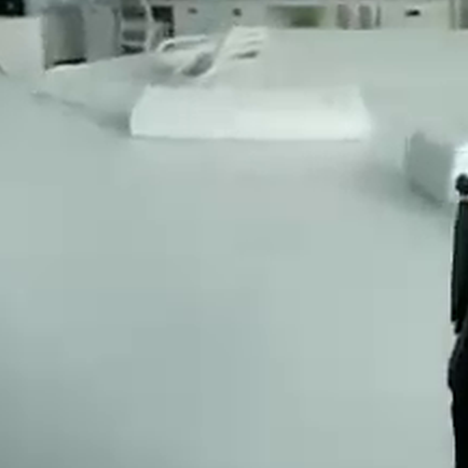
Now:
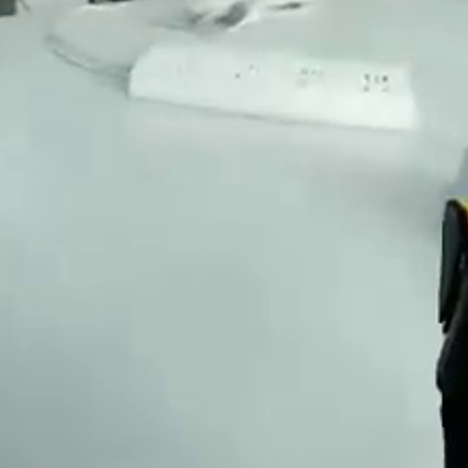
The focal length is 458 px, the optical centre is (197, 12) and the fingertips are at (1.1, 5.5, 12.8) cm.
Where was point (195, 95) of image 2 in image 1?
[175, 129]
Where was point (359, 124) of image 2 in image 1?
[322, 135]
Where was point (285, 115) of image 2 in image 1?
[256, 136]
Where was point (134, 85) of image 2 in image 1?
[121, 127]
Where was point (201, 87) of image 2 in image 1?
[180, 121]
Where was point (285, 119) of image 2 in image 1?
[256, 140]
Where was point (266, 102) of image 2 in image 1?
[244, 127]
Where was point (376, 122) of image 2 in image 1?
[337, 132]
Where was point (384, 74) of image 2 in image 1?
[340, 95]
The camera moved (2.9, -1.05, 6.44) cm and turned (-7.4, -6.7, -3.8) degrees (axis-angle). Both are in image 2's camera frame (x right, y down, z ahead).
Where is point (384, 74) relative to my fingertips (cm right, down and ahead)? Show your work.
Same point in image 1: (340, 95)
Lens distortion: too large to triangulate
Depth ≈ 29.8 cm
Right of the camera ≈ 13.0 cm
Down from the camera ≈ 4.3 cm
Offset = (right, down, depth) - fingertips = (13.0, 4.3, 29.8) - (1.1, 5.5, 12.8) = (11.9, -1.2, 17.0) cm
If I closed now, would that point be between the fingertips? no
